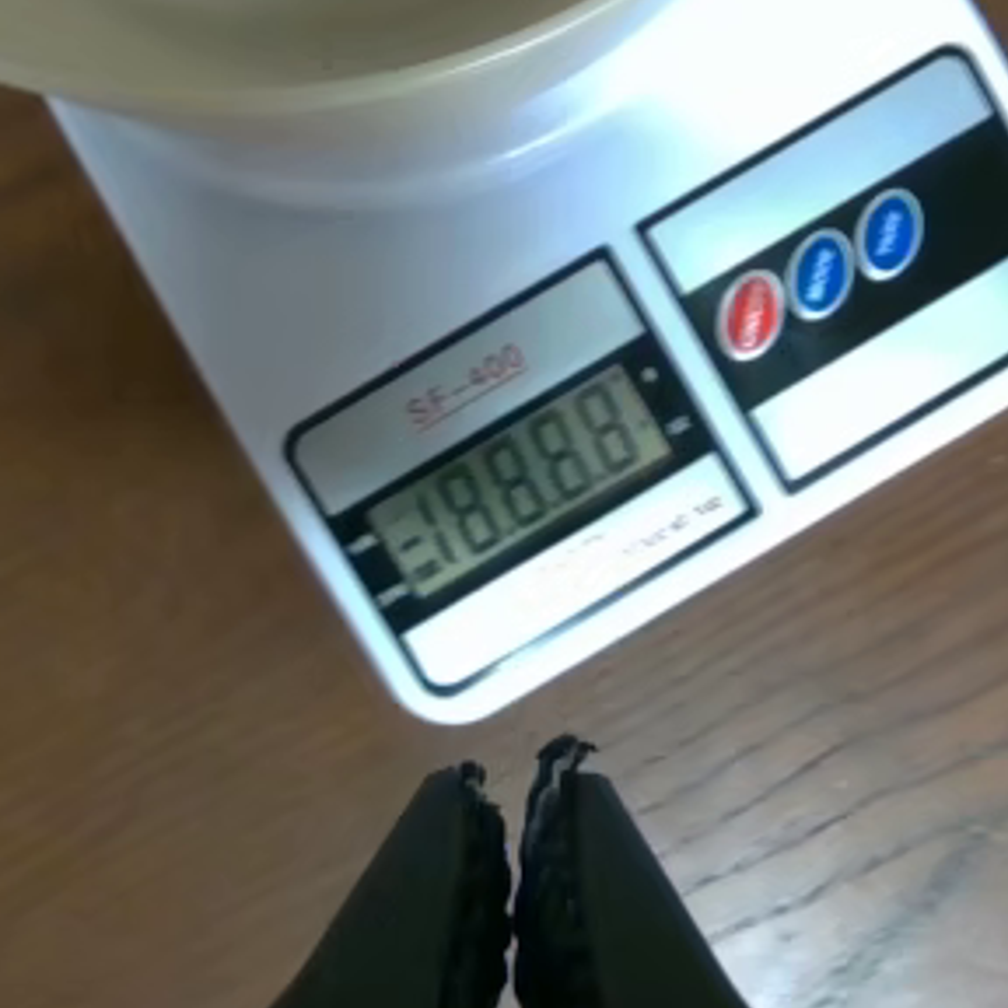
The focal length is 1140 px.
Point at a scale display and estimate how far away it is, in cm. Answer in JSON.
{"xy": [586, 442], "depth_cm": 20.1}
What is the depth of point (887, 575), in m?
0.215
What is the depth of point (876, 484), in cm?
21.7
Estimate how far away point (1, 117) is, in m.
0.226
